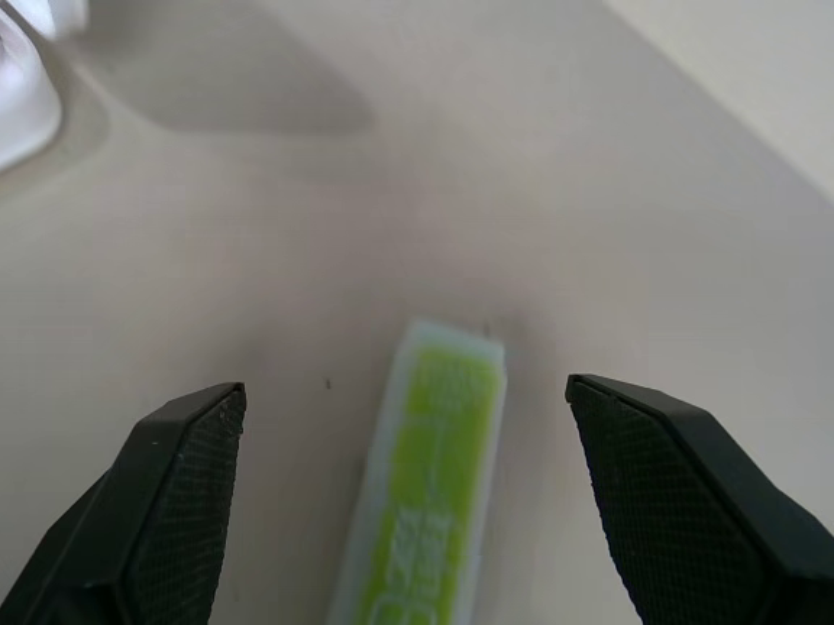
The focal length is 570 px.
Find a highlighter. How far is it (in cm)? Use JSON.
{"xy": [420, 512], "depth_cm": 10.9}
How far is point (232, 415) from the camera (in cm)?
9.3
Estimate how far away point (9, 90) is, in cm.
14.1
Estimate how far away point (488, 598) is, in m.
0.105
